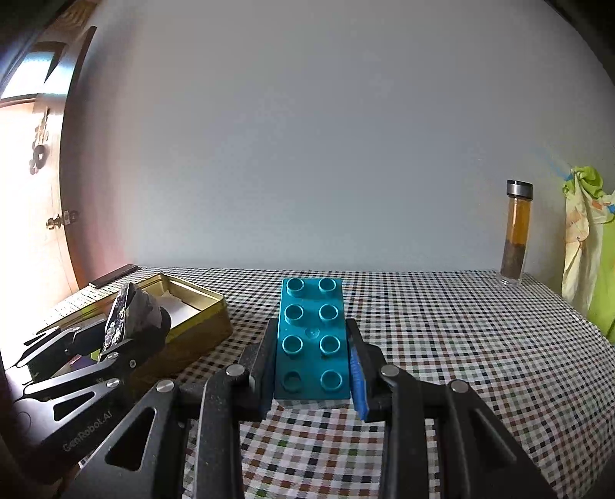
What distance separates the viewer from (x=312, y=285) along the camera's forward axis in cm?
11.1

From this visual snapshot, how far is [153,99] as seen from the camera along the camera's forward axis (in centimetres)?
42.7

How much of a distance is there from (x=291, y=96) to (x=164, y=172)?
36.9 centimetres

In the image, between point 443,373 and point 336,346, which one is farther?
point 443,373

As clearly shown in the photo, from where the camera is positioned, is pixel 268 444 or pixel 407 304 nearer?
pixel 268 444

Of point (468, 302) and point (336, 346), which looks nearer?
point (336, 346)

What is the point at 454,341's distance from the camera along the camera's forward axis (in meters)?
0.24

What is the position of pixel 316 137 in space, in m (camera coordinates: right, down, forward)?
(0.013, -0.245, 0.412)

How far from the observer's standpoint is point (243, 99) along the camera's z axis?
40.5cm

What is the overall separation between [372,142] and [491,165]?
0.883 feet

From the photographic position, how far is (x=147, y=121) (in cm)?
45.2

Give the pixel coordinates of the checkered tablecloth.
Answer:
[442, 338]

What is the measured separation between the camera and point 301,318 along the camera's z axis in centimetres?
9.8

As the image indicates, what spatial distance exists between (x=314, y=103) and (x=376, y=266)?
1.169 feet

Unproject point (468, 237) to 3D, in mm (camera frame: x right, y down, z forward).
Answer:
(335, -56, 419)

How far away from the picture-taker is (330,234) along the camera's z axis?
47.3cm

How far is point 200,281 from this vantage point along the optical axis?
18.13 inches

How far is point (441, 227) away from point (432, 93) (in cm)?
28.5
